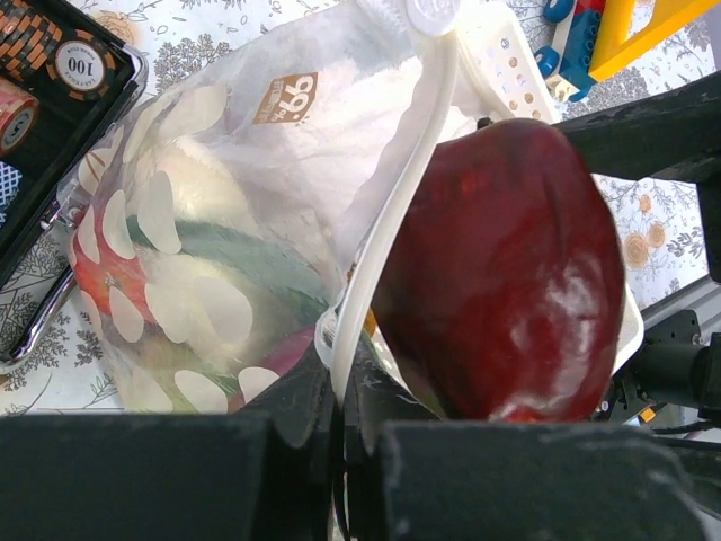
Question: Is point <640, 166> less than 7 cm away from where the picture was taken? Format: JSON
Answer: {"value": false}

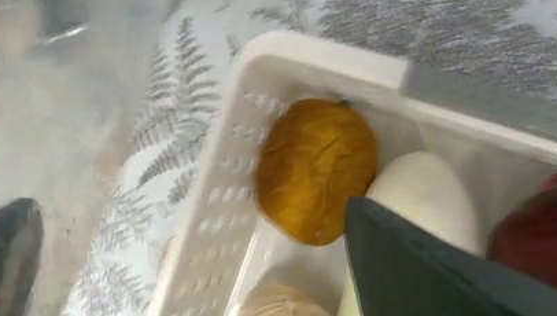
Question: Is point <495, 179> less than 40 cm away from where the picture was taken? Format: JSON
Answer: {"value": true}

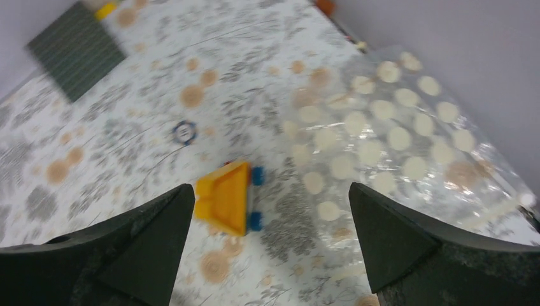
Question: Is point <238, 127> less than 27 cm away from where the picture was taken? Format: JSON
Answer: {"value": false}

